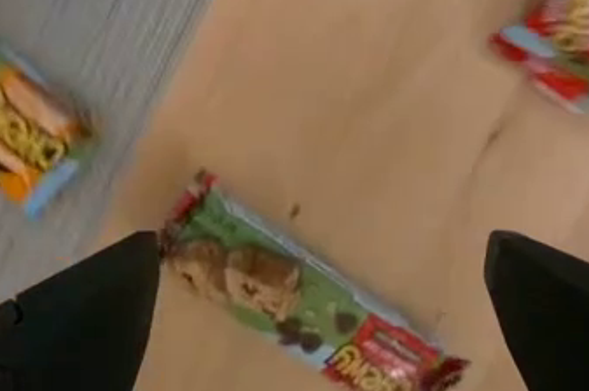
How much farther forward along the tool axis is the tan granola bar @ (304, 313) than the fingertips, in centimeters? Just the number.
6.1
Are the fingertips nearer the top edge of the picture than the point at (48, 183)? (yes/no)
No
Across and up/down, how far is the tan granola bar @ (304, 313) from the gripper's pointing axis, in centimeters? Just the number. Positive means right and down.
0.7, 5.7
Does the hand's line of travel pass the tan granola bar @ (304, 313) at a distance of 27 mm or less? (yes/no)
No
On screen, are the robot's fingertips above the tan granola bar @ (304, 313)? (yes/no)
Yes
